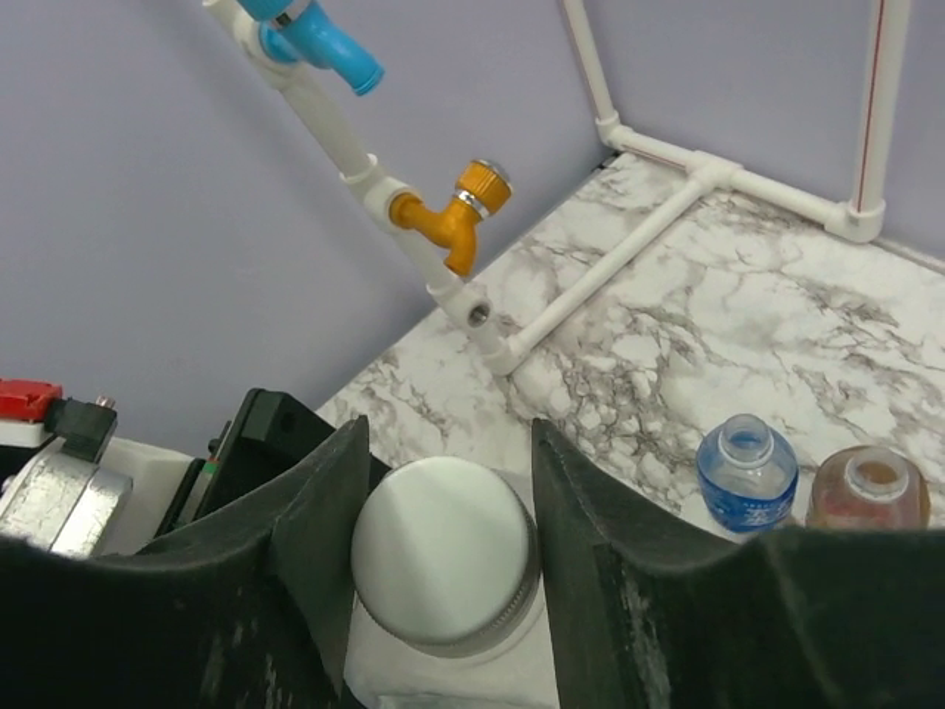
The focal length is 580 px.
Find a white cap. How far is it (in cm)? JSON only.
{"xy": [445, 550], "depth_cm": 12.3}
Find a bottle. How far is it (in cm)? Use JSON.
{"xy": [746, 464], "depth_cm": 34.9}
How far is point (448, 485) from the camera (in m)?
0.129
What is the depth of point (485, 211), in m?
0.423
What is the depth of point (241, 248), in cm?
66.2
